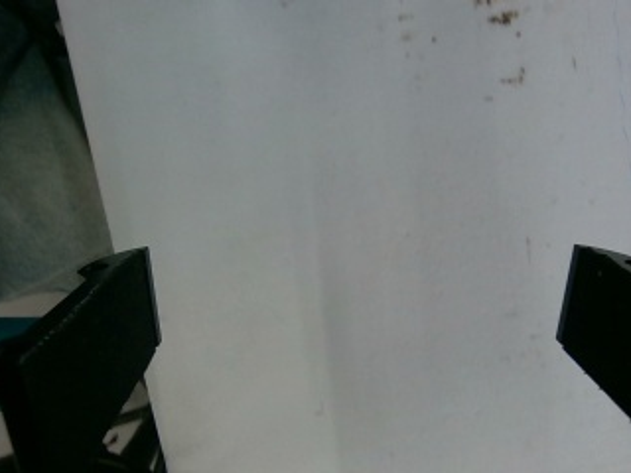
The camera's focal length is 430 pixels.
1. Now find how far the white sheet at (x=367, y=198) is from point (x=113, y=294). Use centimeters. Answer in a sentence.
Measured in 3D, the distance from point (x=113, y=294) to the white sheet at (x=367, y=198) is 18.1 cm.
2. Which is closer to where the photo was taken from, point (x=113, y=294) or point (x=420, y=99)? Answer in a sentence.
From the camera's viewpoint, the closer of point (x=113, y=294) and point (x=420, y=99) is point (x=113, y=294).
3. Tell me whether point (x=46, y=381) is closer to the camera than point (x=509, y=420).
yes
4. Camera-to-point (x=383, y=353) range (centimeters)? Answer in a sentence.
Point (x=383, y=353) sits 25.6 cm from the camera.
5. I'd like to know the distance between point (x=420, y=99) and point (x=383, y=353). Use centimeters. Answer in a sentence.
From point (x=420, y=99) to point (x=383, y=353) it is 14.9 cm.
6. Tell me the distance from the viewpoint to the white sheet at (x=367, y=198). Use centimeters. Answer in a sentence.
Relative to the camera, the white sheet at (x=367, y=198) sits at a depth of 24.5 cm.
7. Please give distance of point (x=129, y=296) from point (x=497, y=328). Use centimeters. Answer in a sentence.
The real-world distance between point (x=129, y=296) and point (x=497, y=328) is approximately 22.9 cm.
